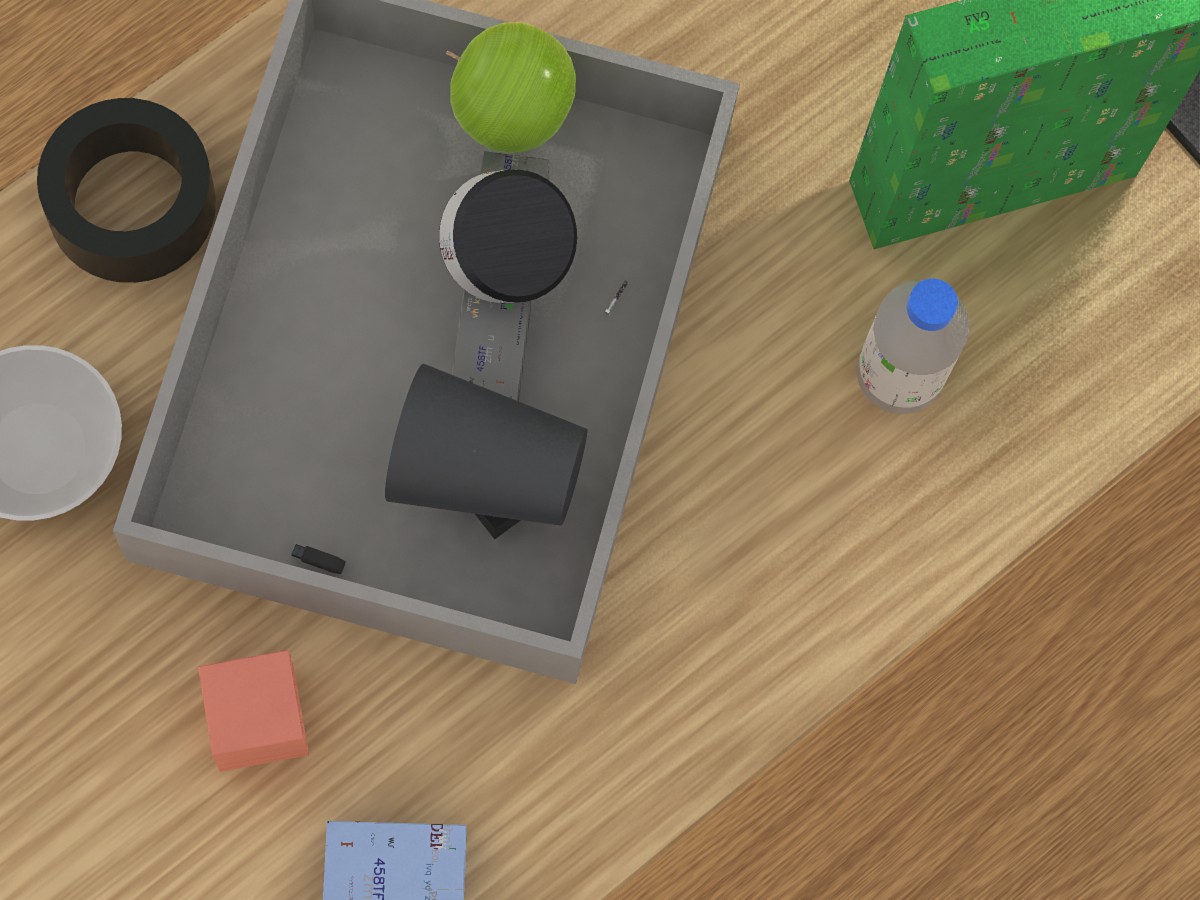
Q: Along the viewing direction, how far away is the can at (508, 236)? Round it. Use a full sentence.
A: The camera sees the can at (508, 236) at a depth of 1.8m.
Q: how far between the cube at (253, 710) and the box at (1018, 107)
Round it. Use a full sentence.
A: The Euclidean distance from the cube at (253, 710) to the box at (1018, 107) measures 0.6m.
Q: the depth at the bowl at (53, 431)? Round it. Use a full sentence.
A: The bowl at (53, 431) is at a depth of 1.8m.
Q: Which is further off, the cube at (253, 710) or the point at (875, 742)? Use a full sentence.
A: Of the cube at (253, 710) and the point at (875, 742), the more remote from the camera is the point at (875, 742).
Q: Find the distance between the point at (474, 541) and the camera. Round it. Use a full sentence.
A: From the viewpoint of this photo, the point at (474, 541) is 1.8m away.
